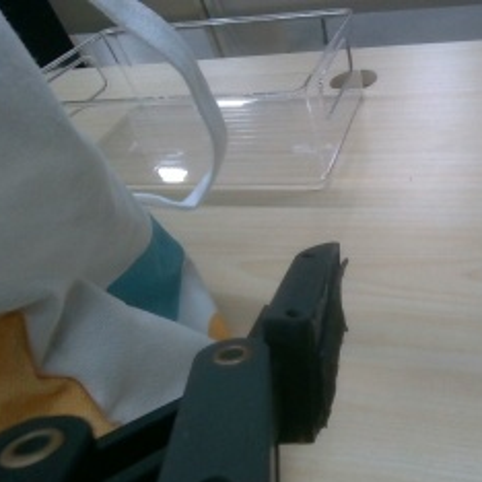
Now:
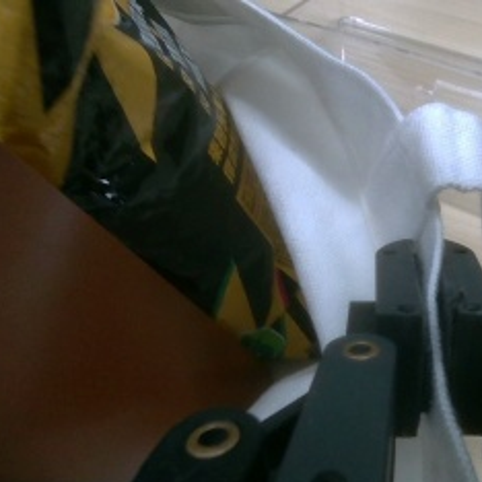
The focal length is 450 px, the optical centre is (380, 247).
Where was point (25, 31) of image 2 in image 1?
moved
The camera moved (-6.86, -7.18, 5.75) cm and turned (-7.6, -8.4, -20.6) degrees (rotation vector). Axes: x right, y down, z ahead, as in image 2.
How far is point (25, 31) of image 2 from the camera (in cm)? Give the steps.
Match in image 1: it moved, so can't triangulate
Estimated depth ~ 8.9 cm
